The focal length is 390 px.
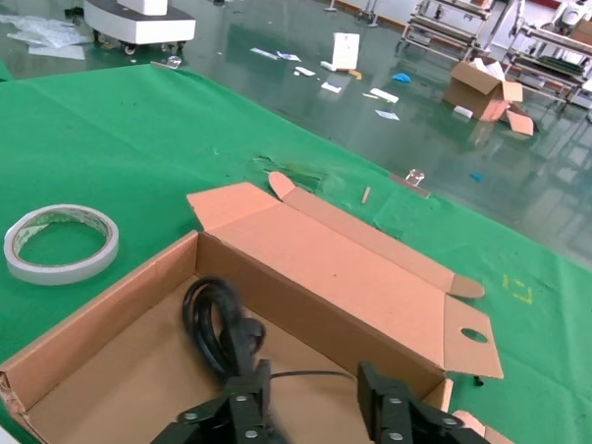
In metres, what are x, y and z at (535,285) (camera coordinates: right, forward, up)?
(0.322, 0.513, -0.085)

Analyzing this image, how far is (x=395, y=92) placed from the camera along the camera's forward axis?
3.918 metres

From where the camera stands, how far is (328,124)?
283.3 cm

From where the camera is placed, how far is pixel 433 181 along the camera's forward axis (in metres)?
2.632

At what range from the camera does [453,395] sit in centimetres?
33.8

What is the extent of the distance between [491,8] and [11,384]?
271.95 inches

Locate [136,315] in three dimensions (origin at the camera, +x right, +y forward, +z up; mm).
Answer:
(-127, 304, -75)

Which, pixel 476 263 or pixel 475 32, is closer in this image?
pixel 476 263

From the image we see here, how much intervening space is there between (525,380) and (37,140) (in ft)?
1.983

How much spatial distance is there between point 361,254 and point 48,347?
31.5 cm

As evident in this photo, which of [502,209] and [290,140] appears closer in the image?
[290,140]

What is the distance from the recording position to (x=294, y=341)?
1.100 feet

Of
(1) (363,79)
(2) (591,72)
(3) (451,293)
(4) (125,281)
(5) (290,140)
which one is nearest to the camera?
(4) (125,281)

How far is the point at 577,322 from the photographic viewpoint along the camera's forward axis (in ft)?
1.554

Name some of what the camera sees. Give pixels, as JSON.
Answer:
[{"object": "thin strand", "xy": [304, 372]}]

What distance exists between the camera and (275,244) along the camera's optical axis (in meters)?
0.377

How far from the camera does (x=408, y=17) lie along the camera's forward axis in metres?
6.231

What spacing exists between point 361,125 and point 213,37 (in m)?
1.767
